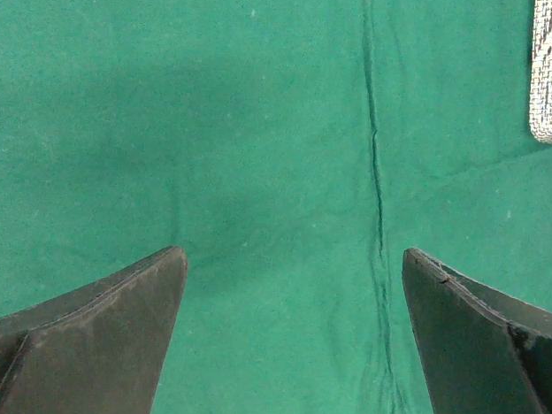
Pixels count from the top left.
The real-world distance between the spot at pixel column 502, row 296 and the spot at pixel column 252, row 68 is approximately 21 centimetres.
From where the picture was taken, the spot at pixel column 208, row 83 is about 25 centimetres away.
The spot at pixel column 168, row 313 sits 13 centimetres from the camera.
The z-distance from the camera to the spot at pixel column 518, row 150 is 39 centimetres.
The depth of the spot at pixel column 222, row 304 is 28 centimetres.
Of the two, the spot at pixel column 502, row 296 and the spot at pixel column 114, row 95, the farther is the spot at pixel column 114, row 95.
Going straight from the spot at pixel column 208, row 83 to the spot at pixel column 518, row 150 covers 34 centimetres.
